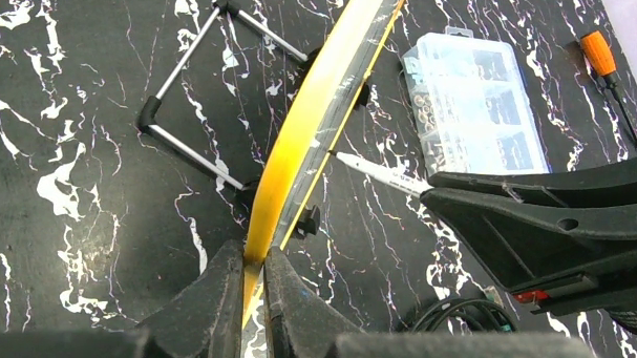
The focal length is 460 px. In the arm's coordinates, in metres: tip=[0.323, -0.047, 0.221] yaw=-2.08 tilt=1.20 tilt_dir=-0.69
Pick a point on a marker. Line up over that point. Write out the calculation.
Marker: at (420, 186)
Where the gripper would land: (138, 294)
Gap right in the image ≈ 0.154 m
Gap up in the image ≈ 0.065 m
Image right, in the arm's axes = (cos(yaw), sin(yaw)) = (cos(-2.08), sin(-2.08)) = (-0.487, -0.873)
Image up, in the arm's axes = (-sin(yaw), cos(yaw)) = (0.873, -0.487)
Move = gap right × image right + gap up × image up = 0.154 × (-0.487, -0.873) + 0.065 × (0.873, -0.487) = (-0.018, -0.166) m
New position = tip + move = (0.323, -0.047) + (-0.018, -0.166) = (0.305, -0.213) m
Distance to move = √((-0.018)² + (-0.166)²) = 0.167 m
Lined up before the move (within 0.02 m)? 0.167 ≥ 0.02, so no
